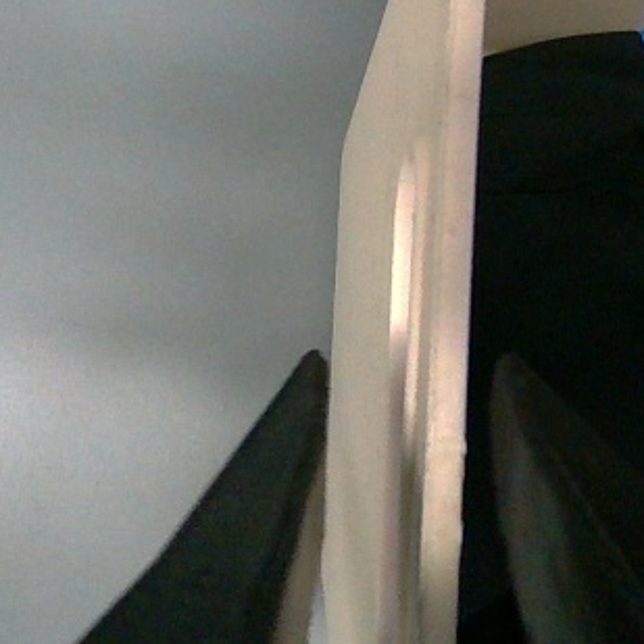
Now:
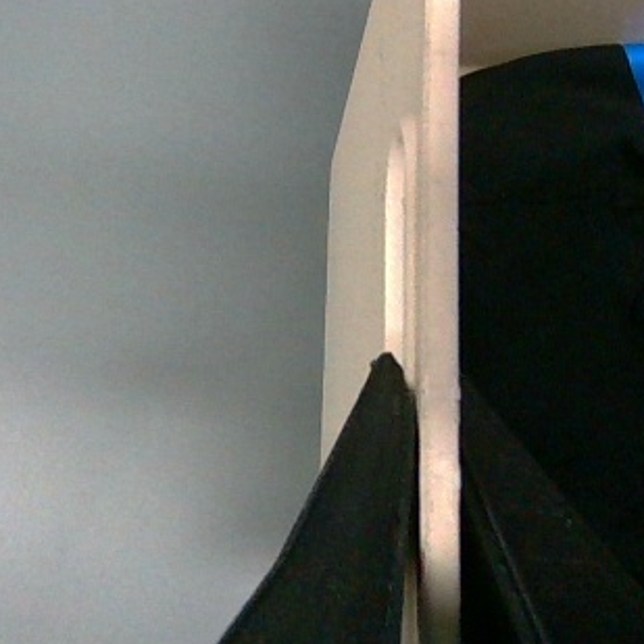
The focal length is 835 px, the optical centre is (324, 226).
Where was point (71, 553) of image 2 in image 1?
[45, 537]
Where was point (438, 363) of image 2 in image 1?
moved
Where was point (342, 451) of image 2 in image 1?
on the gripper
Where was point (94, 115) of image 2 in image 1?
out of view
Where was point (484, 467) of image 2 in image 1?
on the gripper
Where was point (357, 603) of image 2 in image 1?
on the gripper
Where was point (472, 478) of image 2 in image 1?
on the gripper
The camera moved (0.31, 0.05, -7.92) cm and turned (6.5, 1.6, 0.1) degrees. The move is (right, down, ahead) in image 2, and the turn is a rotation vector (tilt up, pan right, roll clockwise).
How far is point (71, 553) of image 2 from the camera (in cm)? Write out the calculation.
Same point in image 1: (45, 537)
Lens distortion: small
With the camera's turn undone = (45, 537) rotated by (-6.5, -1.6, -0.1) degrees = (4, 655)
Parallax in y = 655 - 553 = 102 px
Pixels from centre = 655 - 226 = 429 px
Depth = (focal length * move down - pixels from centre * move ahead) / parallax = (835 * 0.05 - 429 * (-7.92)) / 102 = (41.75 - (-3397.68)) / 102 = 3439.43 / 102 = 33.7 cm
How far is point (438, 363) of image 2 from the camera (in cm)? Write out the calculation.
Same point in image 1: it moved, so can't triangulate
Depth by eye ~ 7.8 cm
